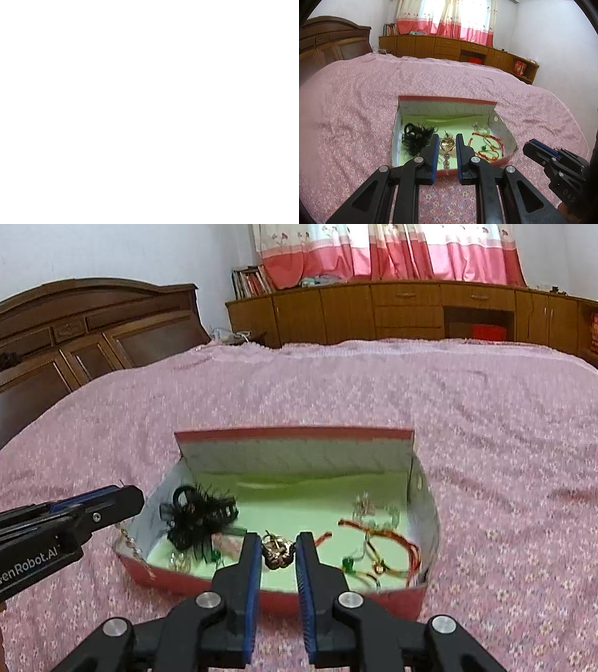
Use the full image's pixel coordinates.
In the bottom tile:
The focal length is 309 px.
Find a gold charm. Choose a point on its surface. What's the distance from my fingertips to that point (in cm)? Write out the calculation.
Where the fingertips would meet: at (277, 548), depth ≈ 12.9 cm
Gold charm: at (277, 552), depth ≈ 11.6 cm
Forward = object depth - fingertip depth = 11.6 - 12.9 = -1.3 cm
Right of the fingertips ≈ 0.0 cm
Down from the fingertips ≈ -0.2 cm
Straight-line distance = √(forward² + right² + down²) = √((-1.3)² + 0.0² + (-0.2)²) = 1.3 cm
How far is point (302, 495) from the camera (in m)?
0.34
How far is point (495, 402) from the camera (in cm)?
40.9
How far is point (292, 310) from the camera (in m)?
2.14
